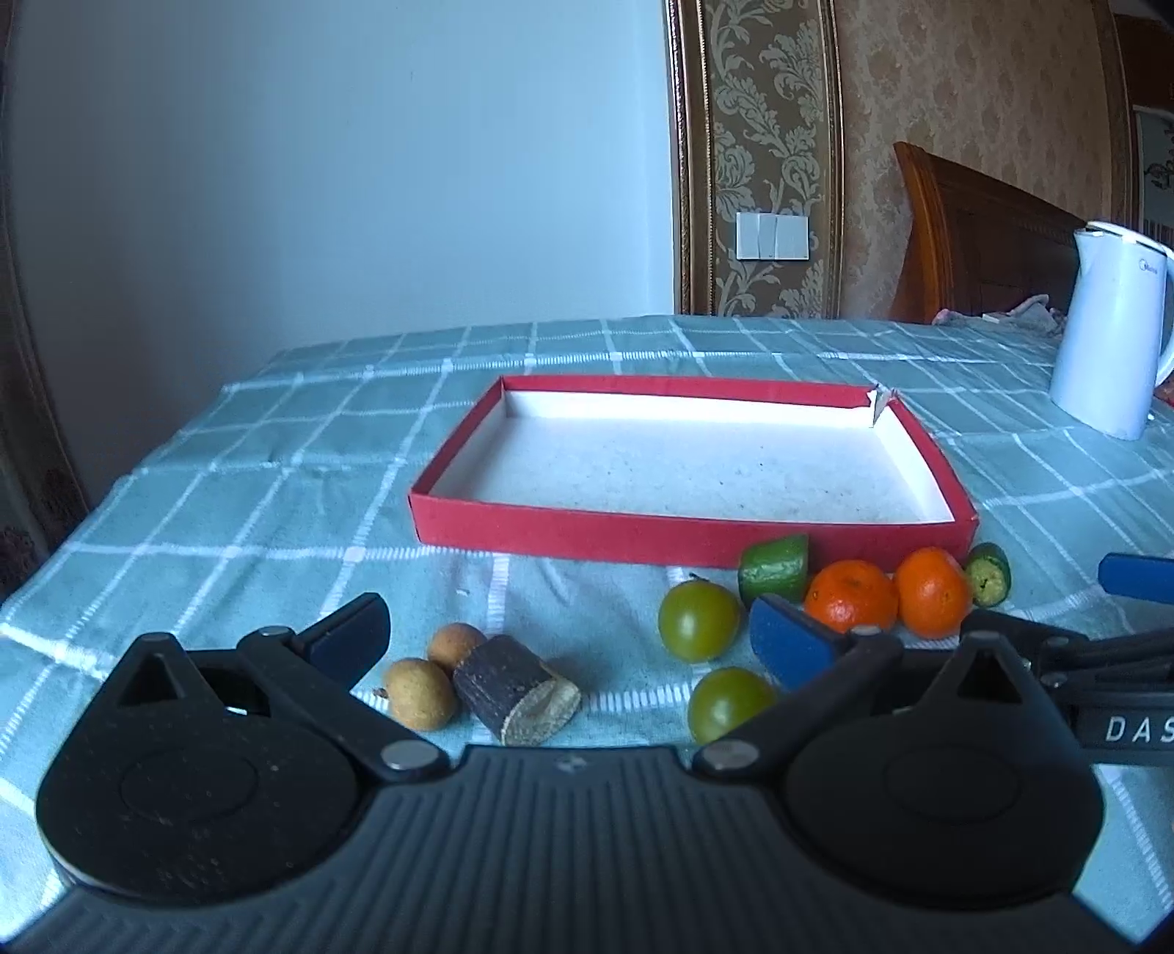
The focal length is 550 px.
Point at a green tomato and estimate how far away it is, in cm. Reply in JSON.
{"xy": [698, 621], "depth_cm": 20.5}
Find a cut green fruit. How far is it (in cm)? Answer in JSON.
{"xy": [988, 571], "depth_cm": 21.1}
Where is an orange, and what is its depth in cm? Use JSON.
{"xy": [850, 594], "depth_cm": 20.1}
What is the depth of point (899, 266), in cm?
107.5
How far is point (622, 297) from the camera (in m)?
0.946
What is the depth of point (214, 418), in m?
0.484
